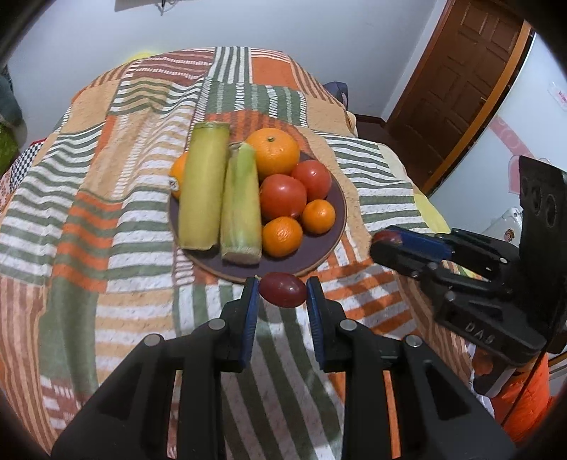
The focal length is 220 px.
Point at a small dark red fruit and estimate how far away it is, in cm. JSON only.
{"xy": [282, 289], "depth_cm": 11.0}
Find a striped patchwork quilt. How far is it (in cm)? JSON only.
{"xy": [106, 219], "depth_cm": 18.3}
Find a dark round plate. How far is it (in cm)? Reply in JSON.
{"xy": [338, 219], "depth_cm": 22.4}
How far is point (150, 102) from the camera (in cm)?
27.8
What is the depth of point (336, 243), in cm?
20.5
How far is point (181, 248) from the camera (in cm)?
16.9
